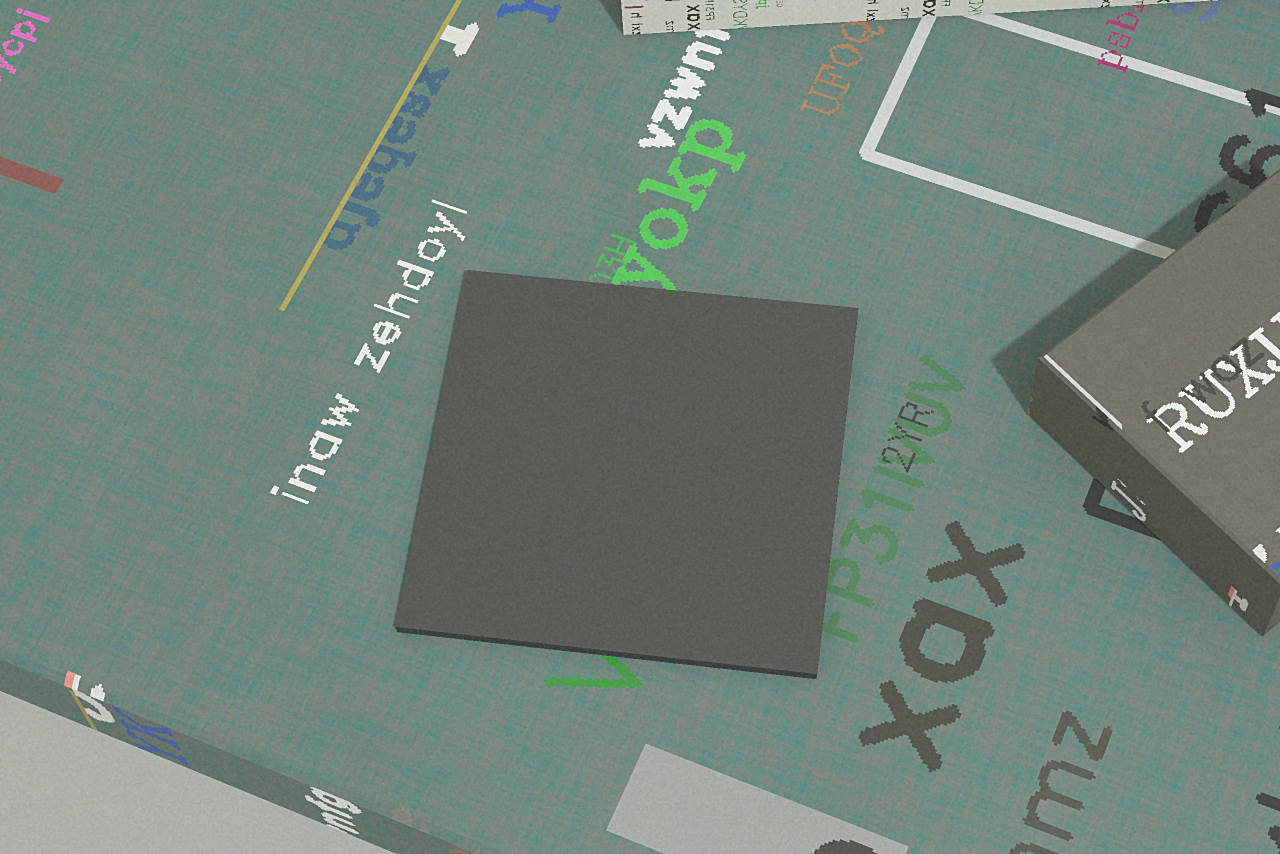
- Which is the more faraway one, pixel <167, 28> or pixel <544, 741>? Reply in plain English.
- That's pixel <167, 28>.
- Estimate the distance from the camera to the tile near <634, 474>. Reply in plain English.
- 58.9cm.
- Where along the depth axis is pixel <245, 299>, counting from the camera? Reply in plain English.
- I'd estimate 61.9cm.
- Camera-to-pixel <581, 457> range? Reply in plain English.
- It's 59.2cm away.
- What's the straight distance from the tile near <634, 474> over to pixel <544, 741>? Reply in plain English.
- Around 6.8cm.
